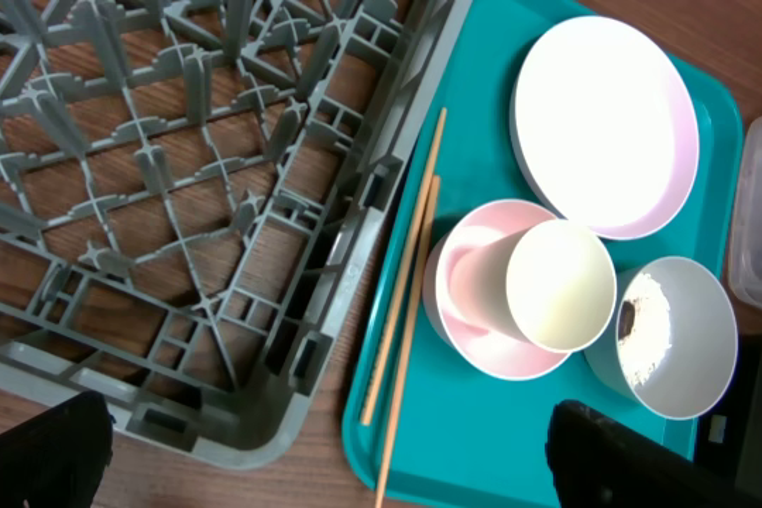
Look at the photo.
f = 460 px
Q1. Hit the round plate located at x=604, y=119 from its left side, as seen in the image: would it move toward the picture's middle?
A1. No

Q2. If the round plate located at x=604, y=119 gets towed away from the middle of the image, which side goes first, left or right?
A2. Right

